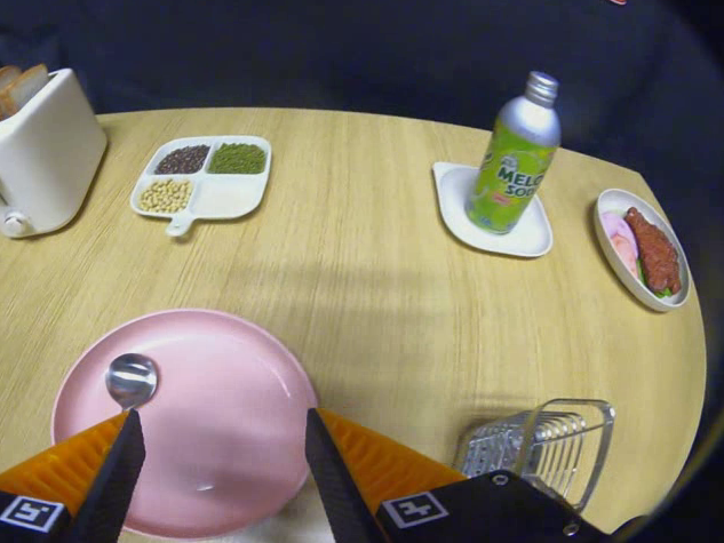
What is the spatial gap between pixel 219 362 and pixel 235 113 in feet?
1.520

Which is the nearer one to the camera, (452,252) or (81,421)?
(81,421)

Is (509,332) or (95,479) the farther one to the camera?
(509,332)

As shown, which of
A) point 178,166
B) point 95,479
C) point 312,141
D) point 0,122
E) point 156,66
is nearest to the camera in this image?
point 95,479

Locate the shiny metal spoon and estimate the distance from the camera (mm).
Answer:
(130,381), 239 mm

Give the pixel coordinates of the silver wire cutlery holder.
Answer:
(541, 445)

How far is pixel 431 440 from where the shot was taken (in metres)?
0.267

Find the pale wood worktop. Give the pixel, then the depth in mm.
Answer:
(352,264), 356 mm

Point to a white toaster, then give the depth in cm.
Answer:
(30, 156), 24.9 cm

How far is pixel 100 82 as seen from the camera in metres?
0.584

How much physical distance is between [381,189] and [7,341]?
457 millimetres

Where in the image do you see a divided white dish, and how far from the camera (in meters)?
(204,176), 0.396 meters

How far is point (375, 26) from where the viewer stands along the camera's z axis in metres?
0.469

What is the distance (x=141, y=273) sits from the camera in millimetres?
320

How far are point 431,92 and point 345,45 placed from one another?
16.4cm

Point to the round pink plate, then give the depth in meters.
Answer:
(215, 436), 0.237 meters

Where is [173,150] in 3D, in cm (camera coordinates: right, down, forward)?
(-24.7, -19.6, 44.1)

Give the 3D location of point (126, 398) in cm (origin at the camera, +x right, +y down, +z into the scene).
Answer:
(-17.2, 11.7, 23.1)

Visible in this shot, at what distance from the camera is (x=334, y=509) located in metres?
0.095

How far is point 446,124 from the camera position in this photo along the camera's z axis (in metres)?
0.606

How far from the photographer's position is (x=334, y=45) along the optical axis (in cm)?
50.5

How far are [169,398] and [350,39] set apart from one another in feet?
1.996

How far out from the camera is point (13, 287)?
0.919 feet
